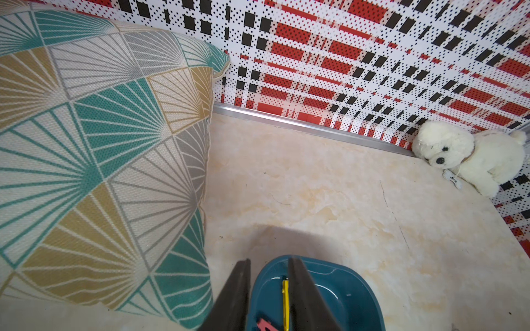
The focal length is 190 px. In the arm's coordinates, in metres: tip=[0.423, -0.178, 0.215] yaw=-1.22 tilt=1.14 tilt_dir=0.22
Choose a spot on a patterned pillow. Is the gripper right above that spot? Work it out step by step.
Patterned pillow: at (107, 97)
Where the gripper would land: (227, 298)
Offset right in the image: about -0.146 m
Offset up in the image: about 0.137 m
Image right, in the arm's axes = (cos(yaw), sin(yaw)) = (cos(-1.22), sin(-1.22)) = (0.344, -0.939)
Image up, in the arm's axes = (-sin(yaw), cos(yaw)) = (0.939, 0.344)
Move = offset right * image right + offset up * image up = -0.146 * (0.344, -0.939) + 0.137 * (0.939, 0.344) = (0.078, 0.184) m
Goal = tip + move = (0.423, -0.178) + (0.078, 0.184) = (0.501, 0.006) m
Distance to move = sqrt(0.078^2 + 0.184^2) = 0.200 m
Lined up (within 0.02 m)? 0.200 >= 0.02, so no
